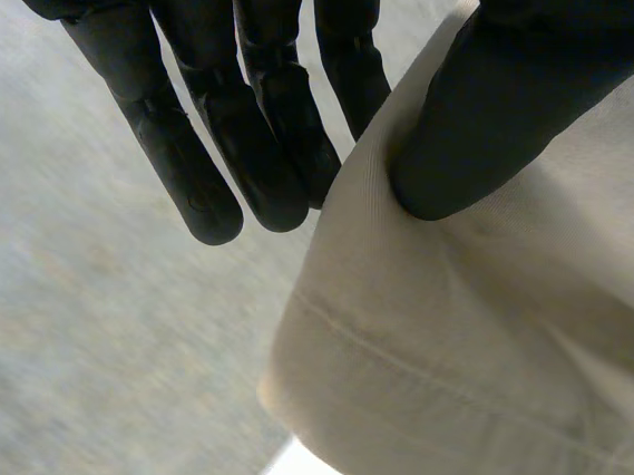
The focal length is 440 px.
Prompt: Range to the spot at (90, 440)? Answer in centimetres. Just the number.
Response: 62.3

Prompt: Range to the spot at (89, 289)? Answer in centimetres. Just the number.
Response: 63.2

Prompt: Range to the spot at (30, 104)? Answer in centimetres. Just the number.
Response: 62.1

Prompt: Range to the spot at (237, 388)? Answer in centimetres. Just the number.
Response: 68.4

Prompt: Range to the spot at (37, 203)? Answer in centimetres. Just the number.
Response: 61.8

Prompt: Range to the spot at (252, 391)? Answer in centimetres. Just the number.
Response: 69.0

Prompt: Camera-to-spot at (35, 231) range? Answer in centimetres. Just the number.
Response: 61.5

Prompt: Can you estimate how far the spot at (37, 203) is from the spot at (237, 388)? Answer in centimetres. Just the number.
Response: 39.6

